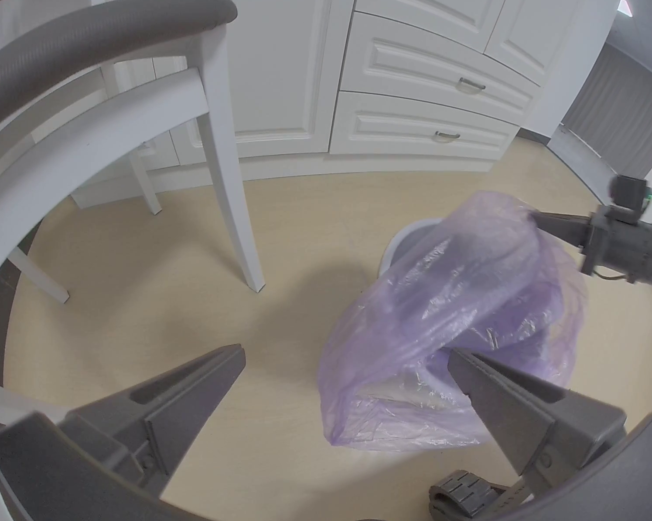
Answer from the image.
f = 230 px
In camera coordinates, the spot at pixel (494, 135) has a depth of 64 centimeters.
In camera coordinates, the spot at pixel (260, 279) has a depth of 43 centimeters.
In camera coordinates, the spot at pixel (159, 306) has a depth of 40 centimeters.
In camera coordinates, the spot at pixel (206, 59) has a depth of 12 centimeters.
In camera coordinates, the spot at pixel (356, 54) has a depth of 37 centimeters.
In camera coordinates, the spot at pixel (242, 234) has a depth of 30 centimeters.
